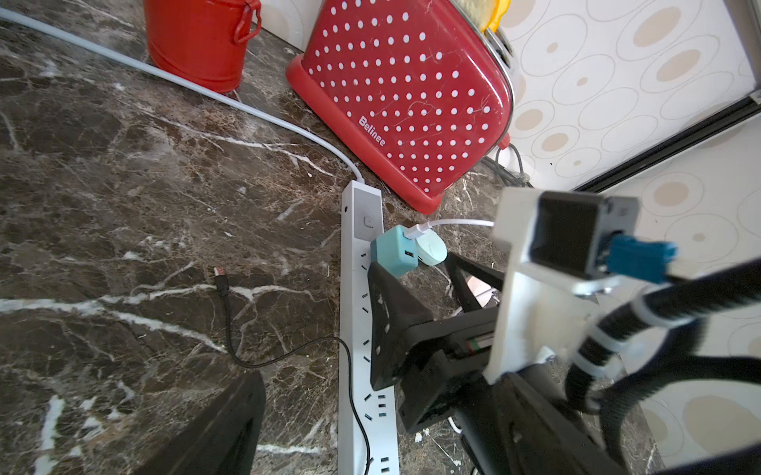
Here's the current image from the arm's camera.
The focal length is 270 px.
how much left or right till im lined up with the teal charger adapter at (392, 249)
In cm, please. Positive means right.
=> +1.4
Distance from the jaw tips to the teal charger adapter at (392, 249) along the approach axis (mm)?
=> 157
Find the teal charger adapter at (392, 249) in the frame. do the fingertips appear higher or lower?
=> Lower.
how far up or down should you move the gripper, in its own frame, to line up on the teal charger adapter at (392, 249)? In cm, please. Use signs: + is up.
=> -3.6
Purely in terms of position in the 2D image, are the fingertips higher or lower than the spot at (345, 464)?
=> Higher.
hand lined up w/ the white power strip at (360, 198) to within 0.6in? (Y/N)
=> N.
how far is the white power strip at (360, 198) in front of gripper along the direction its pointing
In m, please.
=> 0.242
